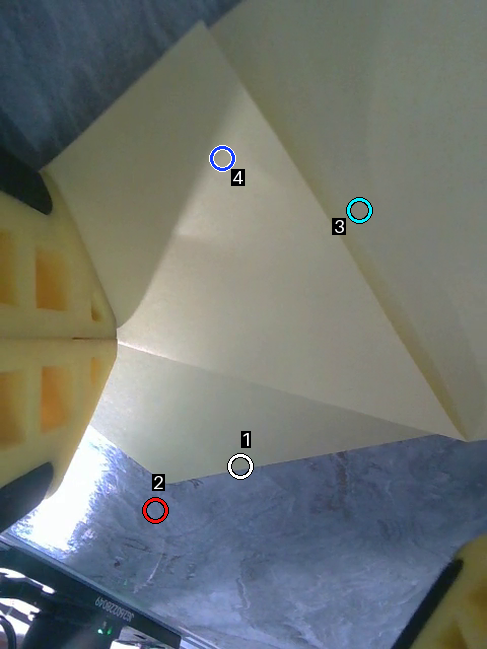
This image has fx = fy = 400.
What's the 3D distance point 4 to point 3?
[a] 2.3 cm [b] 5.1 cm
a
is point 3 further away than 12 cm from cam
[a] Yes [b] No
b
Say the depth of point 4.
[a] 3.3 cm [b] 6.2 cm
b
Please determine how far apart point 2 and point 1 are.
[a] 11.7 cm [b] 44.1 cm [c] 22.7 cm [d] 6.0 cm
d
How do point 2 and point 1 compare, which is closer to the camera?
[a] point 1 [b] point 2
a
